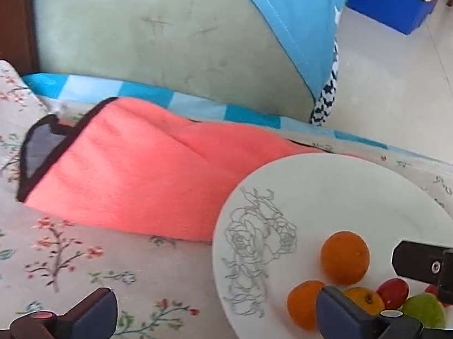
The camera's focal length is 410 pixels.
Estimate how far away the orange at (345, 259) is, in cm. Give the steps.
Physical size ≈ 3.4 cm
Endpoints: (345, 231), (345, 284)
Size in the image = 284 - 231 = 53 px
Distance from the camera = focal length · physical size / size in the image = 410 · 3.4 / 53 = 26.3 cm
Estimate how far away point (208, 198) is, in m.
0.282
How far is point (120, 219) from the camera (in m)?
0.270
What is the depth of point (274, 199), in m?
0.290
